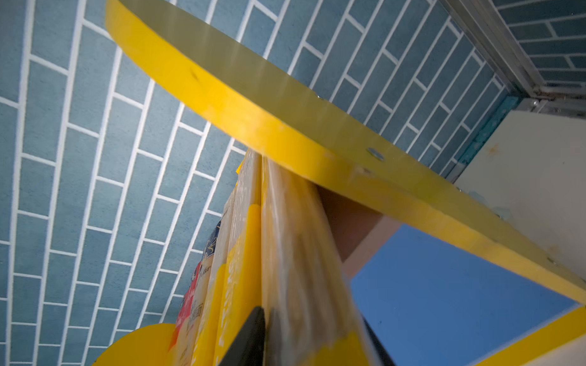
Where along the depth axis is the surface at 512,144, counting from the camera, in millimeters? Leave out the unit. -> 396
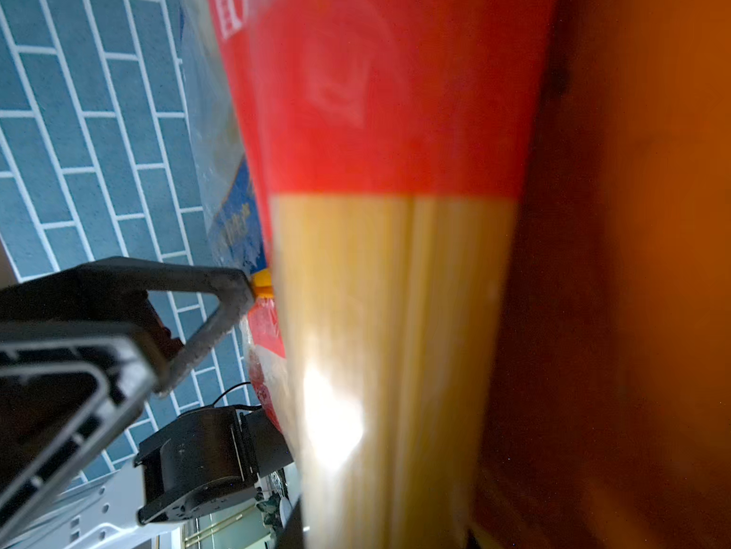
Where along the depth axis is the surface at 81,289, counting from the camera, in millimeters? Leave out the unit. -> 121
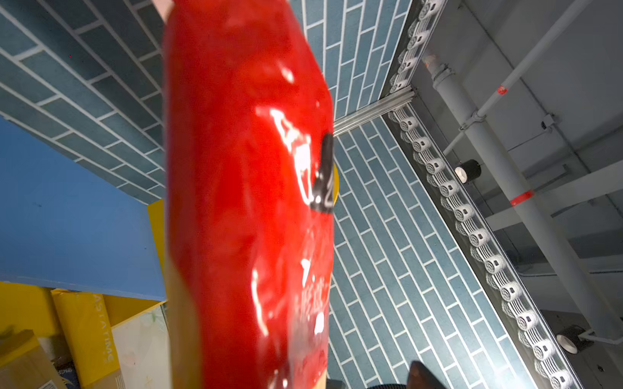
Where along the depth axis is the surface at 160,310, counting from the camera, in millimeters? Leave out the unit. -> 667
